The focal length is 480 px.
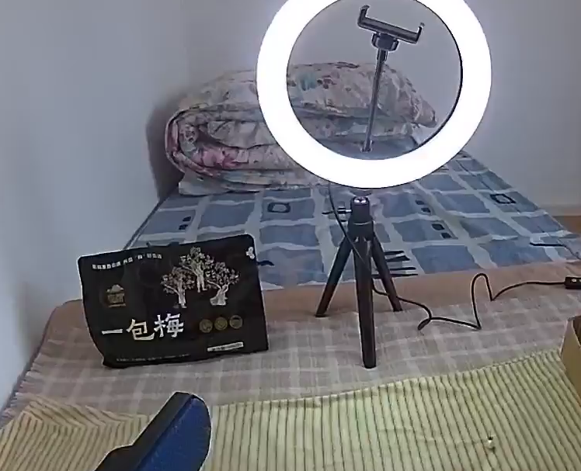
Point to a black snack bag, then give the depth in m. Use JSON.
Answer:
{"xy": [174, 303], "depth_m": 0.586}

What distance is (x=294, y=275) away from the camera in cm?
82.2

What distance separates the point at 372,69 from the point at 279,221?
0.515m

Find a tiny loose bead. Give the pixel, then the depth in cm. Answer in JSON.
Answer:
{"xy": [490, 440], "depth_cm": 41.0}

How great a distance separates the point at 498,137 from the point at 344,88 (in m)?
0.855

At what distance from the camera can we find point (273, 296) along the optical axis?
737 mm

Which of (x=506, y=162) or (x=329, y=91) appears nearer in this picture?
(x=329, y=91)

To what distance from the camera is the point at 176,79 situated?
1.521m

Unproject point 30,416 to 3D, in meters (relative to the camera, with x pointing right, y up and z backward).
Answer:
(-0.322, -0.201, -0.481)

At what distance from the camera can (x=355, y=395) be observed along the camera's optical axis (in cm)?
50.5

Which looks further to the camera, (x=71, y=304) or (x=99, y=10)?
(x=99, y=10)

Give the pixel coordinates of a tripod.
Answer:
(373,77)

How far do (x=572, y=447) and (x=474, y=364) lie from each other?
17.2 centimetres

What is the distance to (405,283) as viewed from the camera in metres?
0.736

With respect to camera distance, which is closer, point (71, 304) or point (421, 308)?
point (421, 308)

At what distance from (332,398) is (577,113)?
1760 millimetres

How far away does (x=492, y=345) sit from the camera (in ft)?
1.854

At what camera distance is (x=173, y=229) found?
110.9 centimetres

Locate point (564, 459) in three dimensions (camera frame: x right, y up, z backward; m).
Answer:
(0.254, -0.219, -0.368)

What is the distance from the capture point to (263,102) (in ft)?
1.651
